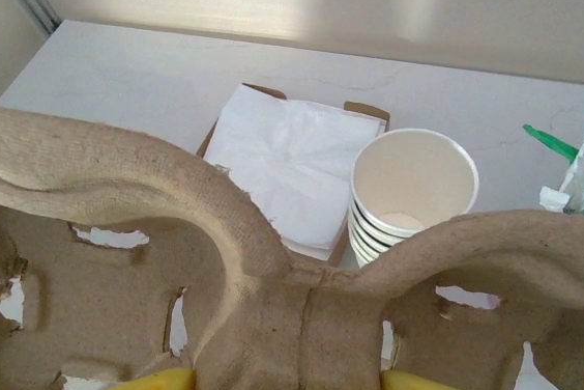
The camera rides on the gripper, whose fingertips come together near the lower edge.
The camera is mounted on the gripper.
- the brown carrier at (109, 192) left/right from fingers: Left: 33 millimetres.
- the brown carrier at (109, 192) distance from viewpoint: 75 millimetres.
